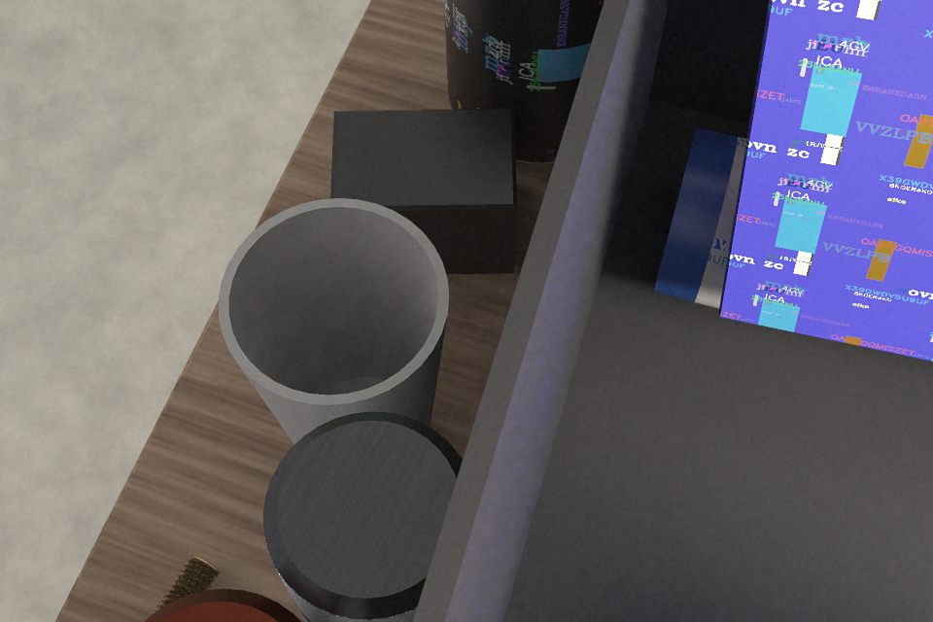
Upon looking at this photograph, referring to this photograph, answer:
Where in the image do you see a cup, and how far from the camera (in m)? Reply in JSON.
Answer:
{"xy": [336, 313], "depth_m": 0.433}

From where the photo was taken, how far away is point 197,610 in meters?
0.31

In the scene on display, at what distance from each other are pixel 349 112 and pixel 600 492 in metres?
0.16

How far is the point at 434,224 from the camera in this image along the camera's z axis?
0.46 metres

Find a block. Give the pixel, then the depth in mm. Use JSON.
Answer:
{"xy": [436, 178], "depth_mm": 455}

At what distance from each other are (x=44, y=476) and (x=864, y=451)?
1017 mm

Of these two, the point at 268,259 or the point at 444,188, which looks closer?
the point at 268,259

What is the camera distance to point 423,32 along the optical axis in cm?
54.6

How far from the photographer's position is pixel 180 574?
429mm

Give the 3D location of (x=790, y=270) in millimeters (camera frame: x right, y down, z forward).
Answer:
(95, -12, 379)

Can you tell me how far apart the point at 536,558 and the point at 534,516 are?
15 mm

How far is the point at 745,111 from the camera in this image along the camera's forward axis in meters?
0.52

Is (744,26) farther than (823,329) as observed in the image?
Yes

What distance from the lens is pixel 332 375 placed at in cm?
46.5

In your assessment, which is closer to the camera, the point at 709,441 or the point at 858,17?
the point at 858,17

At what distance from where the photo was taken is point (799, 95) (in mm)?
316

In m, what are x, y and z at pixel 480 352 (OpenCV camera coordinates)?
(0.005, 0.015, 0.481)

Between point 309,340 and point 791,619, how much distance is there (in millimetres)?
187

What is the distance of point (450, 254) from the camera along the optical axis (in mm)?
480
